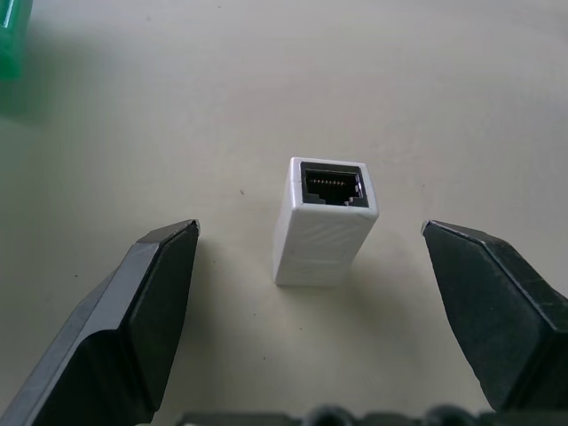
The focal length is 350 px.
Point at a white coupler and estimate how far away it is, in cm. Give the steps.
Position in the image: (324, 223)
Edge pixels: (278, 220), (371, 228)
Span in the image = sqrt((371 - 278)**2 + (228 - 220)**2) = 93 px
Real span ~ 2.4 cm
Distance from the camera = focal length * real span / span in the image = 350 * 2.4 / 93 = 9.0 cm
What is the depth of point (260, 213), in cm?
11.6
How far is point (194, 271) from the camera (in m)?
0.102
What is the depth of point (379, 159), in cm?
14.4
